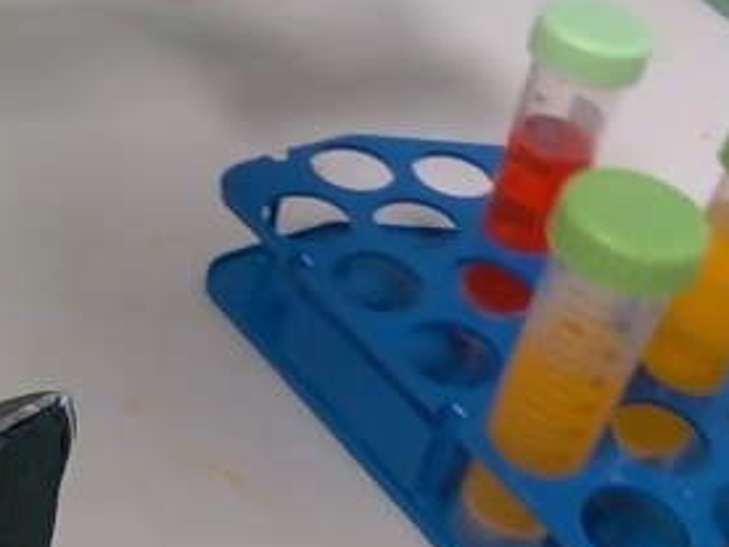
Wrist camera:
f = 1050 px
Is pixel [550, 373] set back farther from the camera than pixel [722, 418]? no
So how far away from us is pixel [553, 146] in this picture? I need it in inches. 12.6
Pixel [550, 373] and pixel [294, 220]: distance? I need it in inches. 5.6
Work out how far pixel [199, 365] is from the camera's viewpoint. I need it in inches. 13.0
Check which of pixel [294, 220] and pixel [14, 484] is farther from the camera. pixel [294, 220]
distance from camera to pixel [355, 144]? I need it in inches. 14.3
